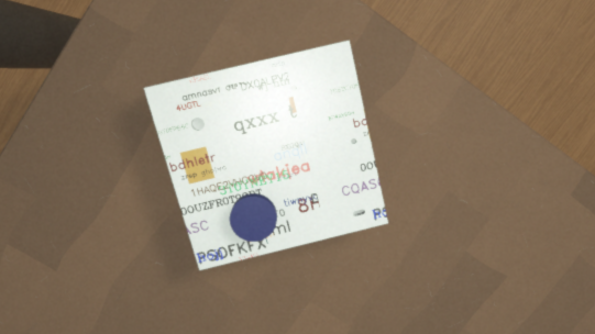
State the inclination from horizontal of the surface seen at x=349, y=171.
0 degrees
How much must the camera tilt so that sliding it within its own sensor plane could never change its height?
11 degrees
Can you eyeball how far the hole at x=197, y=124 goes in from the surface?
0.6 cm
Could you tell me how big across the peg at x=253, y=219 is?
4.1 cm
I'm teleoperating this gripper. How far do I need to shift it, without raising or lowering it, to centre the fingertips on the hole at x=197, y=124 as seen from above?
7.9 cm
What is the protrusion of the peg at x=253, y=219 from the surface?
1.2 cm
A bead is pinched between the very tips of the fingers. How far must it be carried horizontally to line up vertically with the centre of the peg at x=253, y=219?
6.8 cm
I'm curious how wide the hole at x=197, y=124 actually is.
1.1 cm
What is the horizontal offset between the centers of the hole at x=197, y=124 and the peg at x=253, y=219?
9.3 cm
